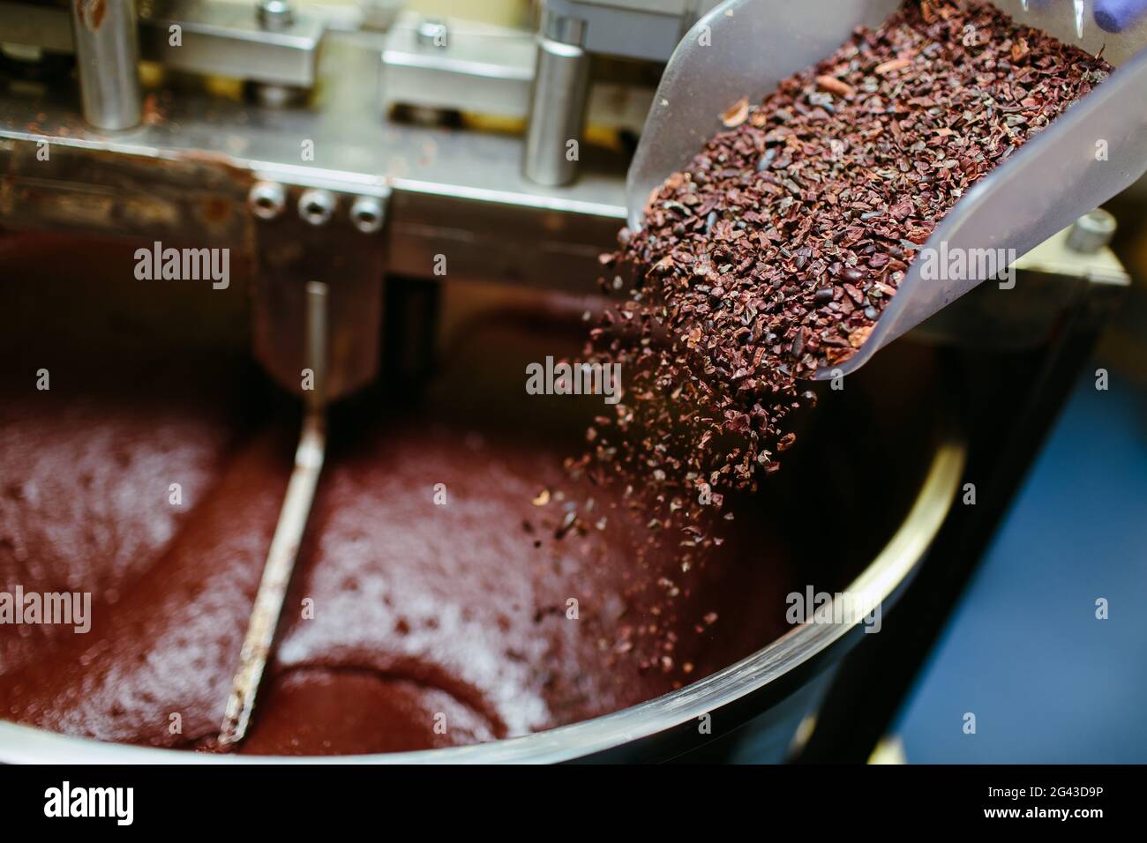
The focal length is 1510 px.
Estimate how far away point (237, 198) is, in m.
0.538
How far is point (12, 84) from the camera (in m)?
0.555
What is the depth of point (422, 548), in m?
0.588
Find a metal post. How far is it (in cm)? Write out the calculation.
Location: (557, 102)
Endpoints: (549, 185), (566, 18)
Size in pixels = sqrt((566 - 549)^2 + (185 - 18)^2) = 168 px
Physical size: about 6.0 cm
Depth = focal length * physical size / size in pixels = 1510 * 6.0 / 168 = 53.9 cm
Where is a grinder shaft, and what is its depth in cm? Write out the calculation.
Location: (285, 529)
Endpoints: (236, 742), (326, 288)
Size in pixels = sqrt((326 - 236)^2 + (742 - 288)^2) = 463 px
Physical size: about 17.2 cm
Depth = focal length * physical size / size in pixels = 1510 * 17.2 / 463 = 56.1 cm
